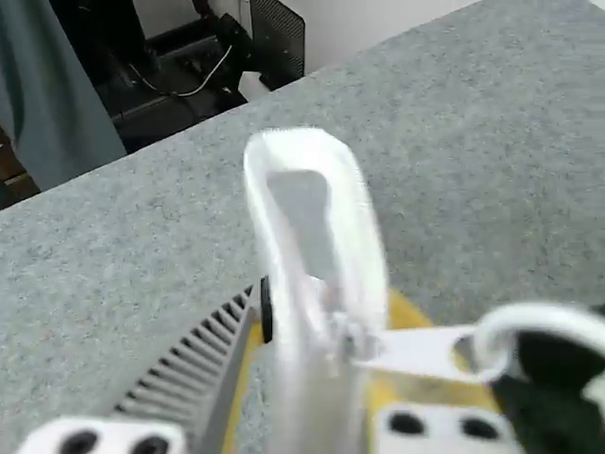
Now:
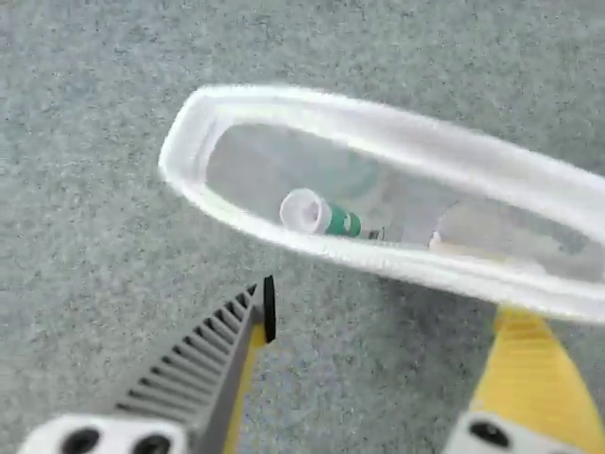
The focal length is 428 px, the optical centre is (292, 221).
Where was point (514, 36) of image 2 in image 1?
[429, 130]
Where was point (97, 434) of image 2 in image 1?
on the gripper
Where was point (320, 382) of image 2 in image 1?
out of view
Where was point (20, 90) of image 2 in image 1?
out of view
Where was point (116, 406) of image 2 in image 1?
on the gripper
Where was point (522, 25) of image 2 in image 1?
[433, 117]
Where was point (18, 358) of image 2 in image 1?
out of view
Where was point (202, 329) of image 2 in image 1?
on the gripper
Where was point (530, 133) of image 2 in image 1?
[477, 222]
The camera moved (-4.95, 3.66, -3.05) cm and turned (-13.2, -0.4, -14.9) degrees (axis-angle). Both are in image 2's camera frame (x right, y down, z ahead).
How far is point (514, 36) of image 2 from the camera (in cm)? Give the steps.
In image 1: (429, 130)
Lens distortion: small
With the camera's turn undone = (429, 130) rotated by (13.2, 0.4, 14.9) degrees = (475, 64)
Shift in x = 475 - 514 = -39 px
Pixels from centre = 475 - 292 = 183 px
Depth = (focal length · move right - pixels from centre · move ahead) / shift = (428 · (-4.95) - 183 · (-3.05)) / (-39) = (-2118.6 - (-558.15)) / (-39) = -1560.45 / (-39) = 40.0 cm
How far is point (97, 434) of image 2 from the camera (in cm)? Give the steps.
In image 1: it moves with the camera, so can't triangulate
Depth ≈ 7.3 cm
